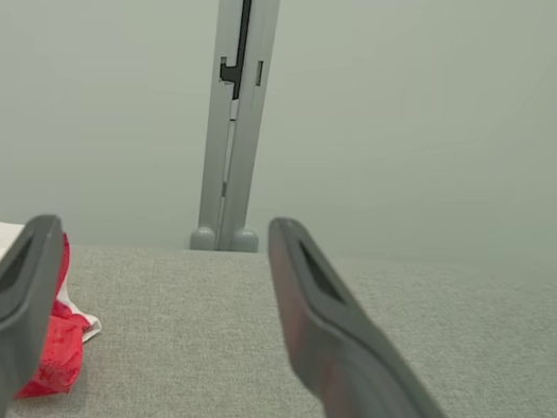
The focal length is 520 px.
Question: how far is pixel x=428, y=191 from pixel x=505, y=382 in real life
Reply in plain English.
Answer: Approximately 541 mm.

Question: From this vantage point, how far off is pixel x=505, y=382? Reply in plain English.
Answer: About 372 mm from the camera.

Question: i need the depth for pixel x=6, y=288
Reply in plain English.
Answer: Pixel x=6, y=288 sits about 79 mm away.

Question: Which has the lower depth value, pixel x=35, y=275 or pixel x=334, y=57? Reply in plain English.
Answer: The closer one is pixel x=35, y=275.

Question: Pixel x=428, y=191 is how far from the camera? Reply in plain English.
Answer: Approximately 888 mm.

